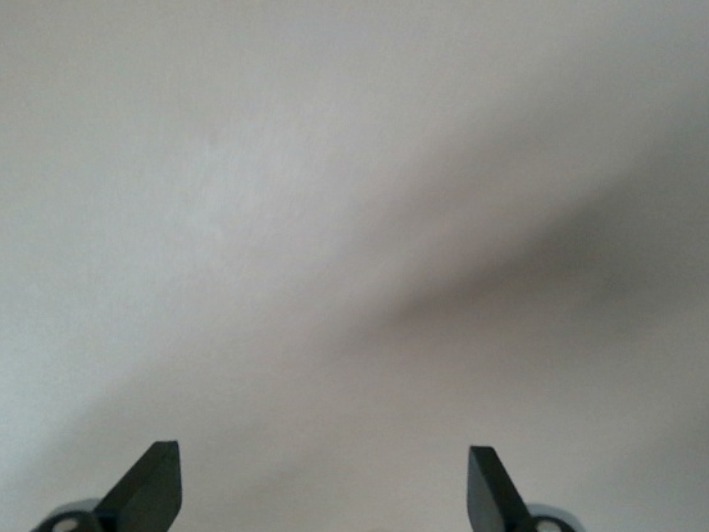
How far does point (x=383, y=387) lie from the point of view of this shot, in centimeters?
30.2 cm
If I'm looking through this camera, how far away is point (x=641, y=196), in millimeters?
263 mm
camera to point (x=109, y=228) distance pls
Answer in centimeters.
29.9 cm
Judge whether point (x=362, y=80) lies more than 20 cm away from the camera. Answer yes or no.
yes
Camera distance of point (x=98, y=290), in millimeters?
308 mm
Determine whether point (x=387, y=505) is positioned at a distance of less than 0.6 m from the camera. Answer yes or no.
yes
